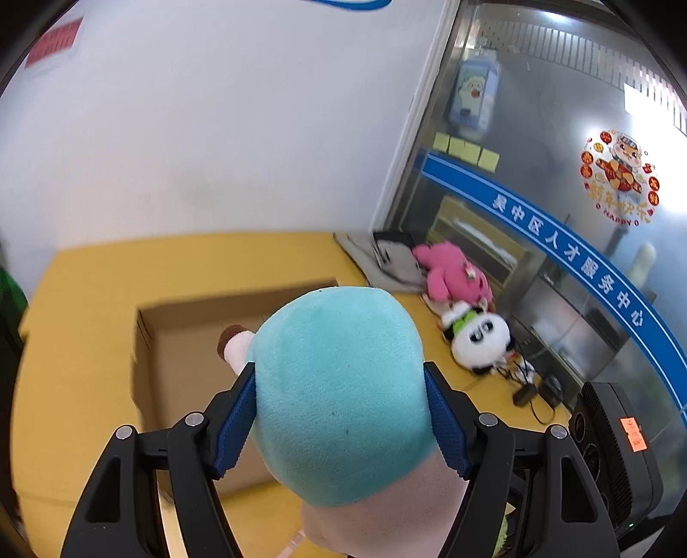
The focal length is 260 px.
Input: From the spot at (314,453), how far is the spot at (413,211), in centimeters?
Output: 117.9 cm
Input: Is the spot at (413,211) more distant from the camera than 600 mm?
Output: yes
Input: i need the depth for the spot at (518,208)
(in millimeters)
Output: 705 mm
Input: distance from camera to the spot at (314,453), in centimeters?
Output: 8.8 cm
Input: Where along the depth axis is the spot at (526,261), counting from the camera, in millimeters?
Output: 721 mm
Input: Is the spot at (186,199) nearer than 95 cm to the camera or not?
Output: yes
